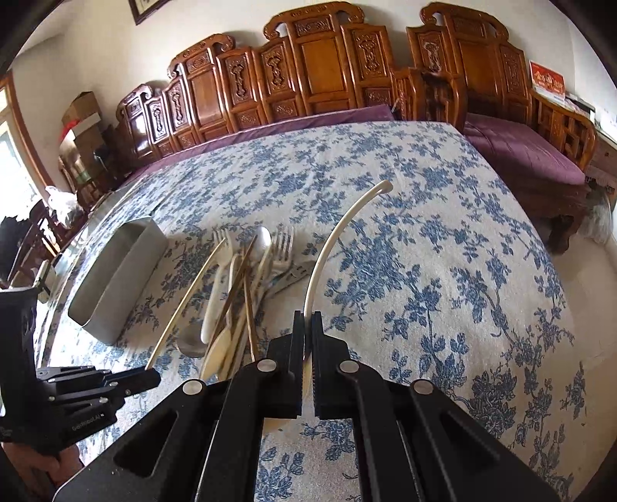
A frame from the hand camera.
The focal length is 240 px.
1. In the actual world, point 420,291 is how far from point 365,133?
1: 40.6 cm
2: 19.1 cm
1
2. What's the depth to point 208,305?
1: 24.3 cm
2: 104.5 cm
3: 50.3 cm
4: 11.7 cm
1
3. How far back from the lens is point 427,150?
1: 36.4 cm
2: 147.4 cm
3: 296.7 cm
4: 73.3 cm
1
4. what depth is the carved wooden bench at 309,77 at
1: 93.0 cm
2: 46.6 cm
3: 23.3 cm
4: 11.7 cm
1
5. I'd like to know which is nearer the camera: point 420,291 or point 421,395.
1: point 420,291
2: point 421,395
2
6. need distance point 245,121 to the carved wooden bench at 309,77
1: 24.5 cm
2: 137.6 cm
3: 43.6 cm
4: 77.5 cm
3
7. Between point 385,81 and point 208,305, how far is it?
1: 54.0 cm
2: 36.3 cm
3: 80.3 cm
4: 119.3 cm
4
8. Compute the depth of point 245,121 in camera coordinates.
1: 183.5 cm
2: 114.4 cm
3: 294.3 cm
2
